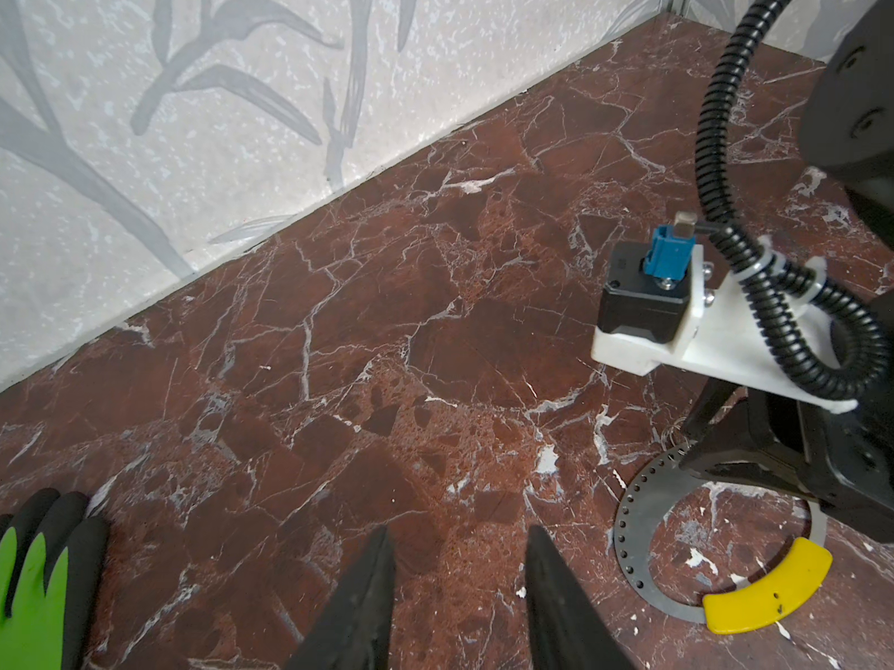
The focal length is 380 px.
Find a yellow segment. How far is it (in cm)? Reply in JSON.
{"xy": [745, 610], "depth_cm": 21.3}
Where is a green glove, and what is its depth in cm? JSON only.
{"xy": [29, 578], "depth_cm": 25.8}
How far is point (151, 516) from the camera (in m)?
0.290
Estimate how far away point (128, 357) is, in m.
0.374
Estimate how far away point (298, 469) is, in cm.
29.2
